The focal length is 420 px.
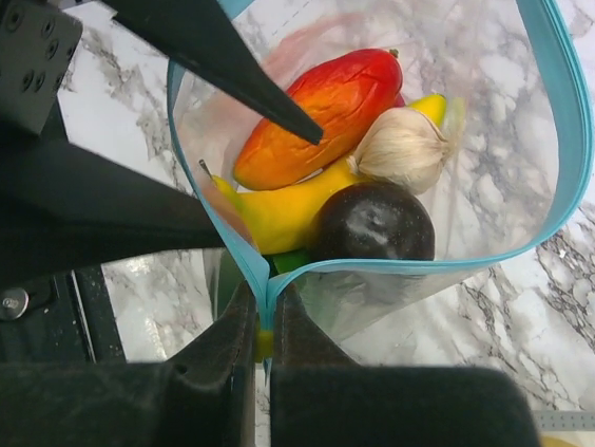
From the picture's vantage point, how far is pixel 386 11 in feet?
1.57

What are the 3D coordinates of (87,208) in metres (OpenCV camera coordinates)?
(-0.052, -0.004, 0.101)

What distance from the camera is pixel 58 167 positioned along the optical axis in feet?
0.37

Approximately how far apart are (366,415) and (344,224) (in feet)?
0.55

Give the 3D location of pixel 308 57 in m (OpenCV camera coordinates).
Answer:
(0.012, -0.179, 0.453)

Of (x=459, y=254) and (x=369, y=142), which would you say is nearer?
(x=369, y=142)

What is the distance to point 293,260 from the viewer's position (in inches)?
8.75

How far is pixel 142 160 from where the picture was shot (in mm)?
408

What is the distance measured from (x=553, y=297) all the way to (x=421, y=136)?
252mm

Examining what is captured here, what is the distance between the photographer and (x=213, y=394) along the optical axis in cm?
4.2

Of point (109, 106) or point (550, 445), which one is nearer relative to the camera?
point (550, 445)

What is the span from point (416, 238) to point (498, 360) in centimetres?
22.2

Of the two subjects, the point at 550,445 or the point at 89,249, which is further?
the point at 550,445

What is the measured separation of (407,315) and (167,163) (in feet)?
0.88

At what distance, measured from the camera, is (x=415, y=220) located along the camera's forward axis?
0.20 metres

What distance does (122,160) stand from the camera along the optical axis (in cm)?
40.8

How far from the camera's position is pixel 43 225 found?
0.285 feet

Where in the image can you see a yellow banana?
(286, 205)

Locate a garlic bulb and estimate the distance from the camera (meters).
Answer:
(402, 148), 0.210 meters

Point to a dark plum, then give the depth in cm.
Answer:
(371, 227), 19.2 cm
